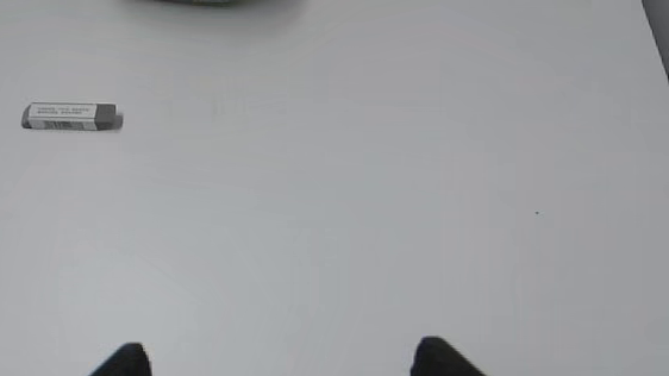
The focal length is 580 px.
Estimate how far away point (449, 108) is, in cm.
40.3
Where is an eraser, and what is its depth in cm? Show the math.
Location: (41, 116)
Edge pixels: (23, 116), (116, 117)
Apparent span = √((116 − 23)² + (117 − 116)²) = 93 px
Real span ≈ 6.1 cm
Depth = focal length × real span / apparent span = 580 × 6.1 / 93 = 38.0 cm
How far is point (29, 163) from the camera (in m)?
0.383
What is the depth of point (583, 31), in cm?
43.5
